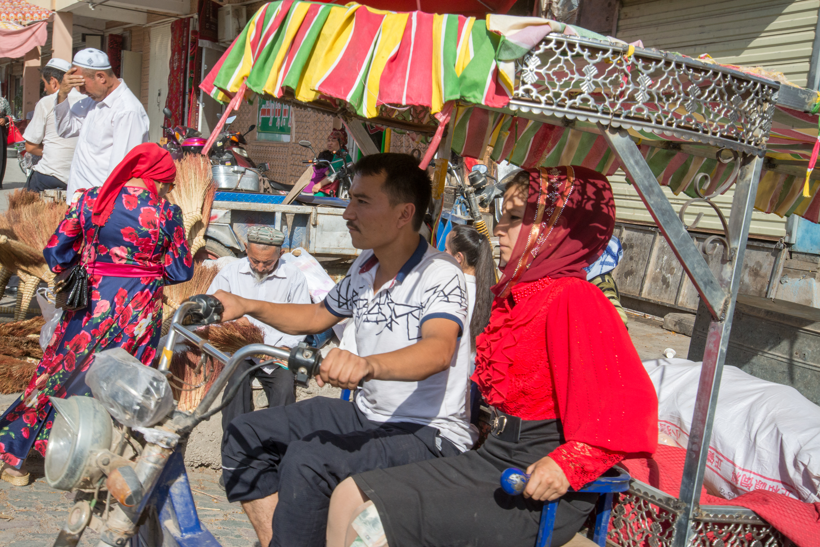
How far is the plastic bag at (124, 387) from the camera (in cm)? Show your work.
Edges: (90, 367), (167, 413)
Real span ≈ 23.1 cm
Span in the image = √((167 - 90)² + (413 - 367)²) = 90 px
Focal length ≈ 600 px
Depth = focal length · real span / span in the image = 600 · 23.1 / 90 = 154.0 cm
